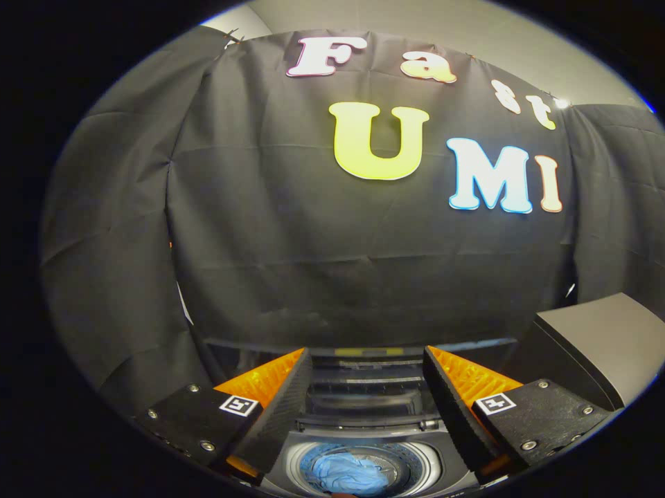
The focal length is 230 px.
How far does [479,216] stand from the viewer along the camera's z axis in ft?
2.12

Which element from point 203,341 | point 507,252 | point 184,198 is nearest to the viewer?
point 184,198

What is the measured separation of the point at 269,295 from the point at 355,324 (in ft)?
0.99

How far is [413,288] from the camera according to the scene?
70.2 centimetres

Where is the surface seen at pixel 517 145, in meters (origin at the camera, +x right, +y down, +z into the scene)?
(0.691, -0.490, 0.569)

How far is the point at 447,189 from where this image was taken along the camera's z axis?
0.64 m

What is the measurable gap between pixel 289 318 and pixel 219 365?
1.111 ft

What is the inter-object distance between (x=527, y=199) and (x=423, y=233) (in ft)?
1.60

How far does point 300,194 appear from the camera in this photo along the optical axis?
24.59 inches

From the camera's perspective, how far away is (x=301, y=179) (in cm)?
61.5

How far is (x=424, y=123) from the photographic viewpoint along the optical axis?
0.59 metres

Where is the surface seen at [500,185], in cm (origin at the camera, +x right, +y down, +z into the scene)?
(58.3, -27.7, 61.5)

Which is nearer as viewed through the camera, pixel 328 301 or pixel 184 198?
pixel 184 198

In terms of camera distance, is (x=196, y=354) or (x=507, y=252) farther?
(x=507, y=252)

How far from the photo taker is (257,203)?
60.0 cm

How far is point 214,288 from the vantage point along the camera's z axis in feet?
1.94

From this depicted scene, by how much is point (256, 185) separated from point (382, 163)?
37.1 centimetres

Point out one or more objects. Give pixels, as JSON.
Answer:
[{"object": "blue clothes", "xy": [349, 473]}, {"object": "washing machine", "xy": [366, 442]}]
